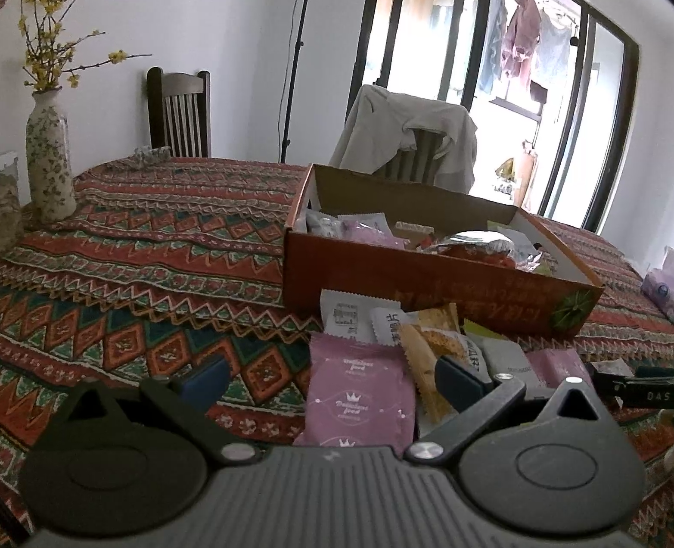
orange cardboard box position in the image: (422,288)
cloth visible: 1
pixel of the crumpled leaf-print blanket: not in frame
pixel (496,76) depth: 2.038 m
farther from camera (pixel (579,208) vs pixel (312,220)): pixel (579,208)
